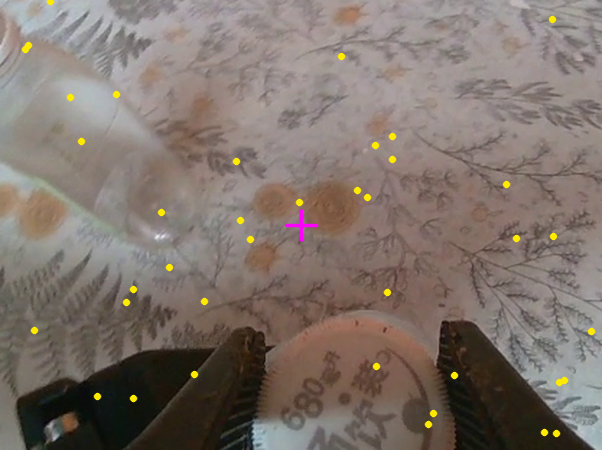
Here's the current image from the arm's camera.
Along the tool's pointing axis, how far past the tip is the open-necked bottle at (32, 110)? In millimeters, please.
166 millimetres
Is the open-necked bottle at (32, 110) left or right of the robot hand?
left
